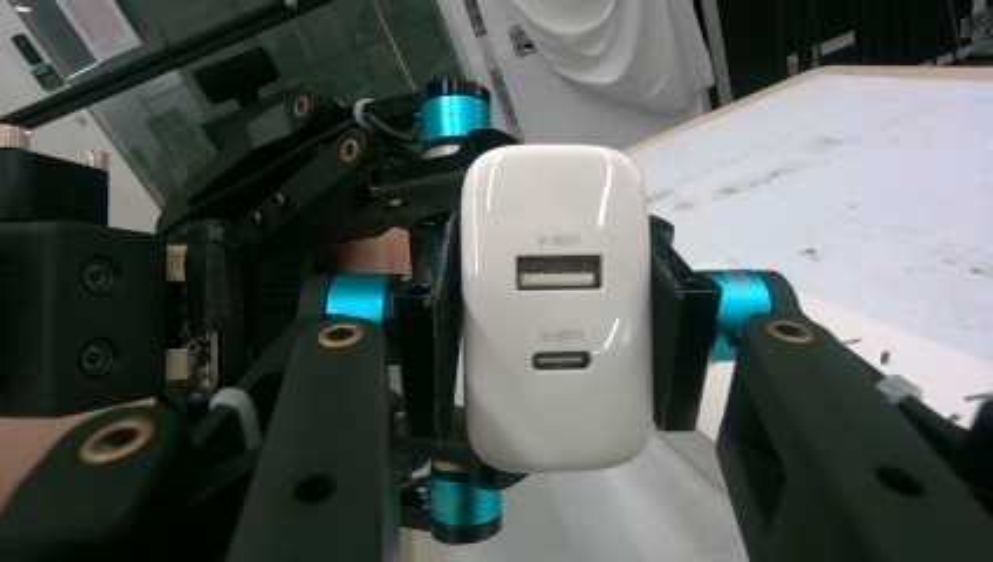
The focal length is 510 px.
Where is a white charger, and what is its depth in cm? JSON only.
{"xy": [556, 296], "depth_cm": 8.6}
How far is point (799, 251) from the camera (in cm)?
30.6
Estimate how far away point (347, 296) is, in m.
0.09
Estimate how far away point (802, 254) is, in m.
0.30
